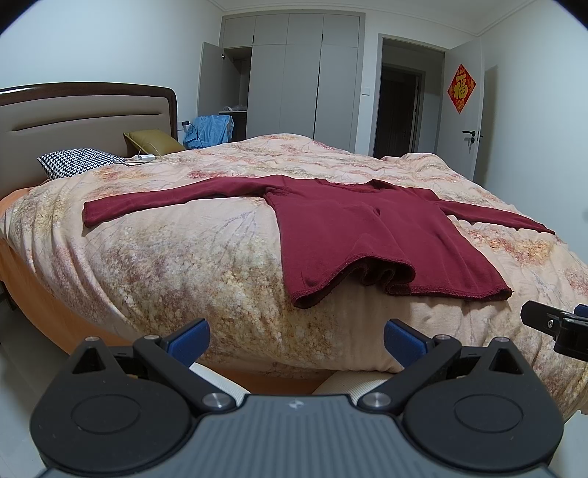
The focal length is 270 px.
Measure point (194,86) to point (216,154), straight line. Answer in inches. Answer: 82.0 in
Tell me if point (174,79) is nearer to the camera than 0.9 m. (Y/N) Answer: N
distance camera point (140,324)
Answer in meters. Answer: 0.323 m
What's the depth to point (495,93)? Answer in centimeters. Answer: 189.4 cm
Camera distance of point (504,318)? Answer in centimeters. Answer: 26.8 cm
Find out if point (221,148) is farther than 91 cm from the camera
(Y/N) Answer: Y
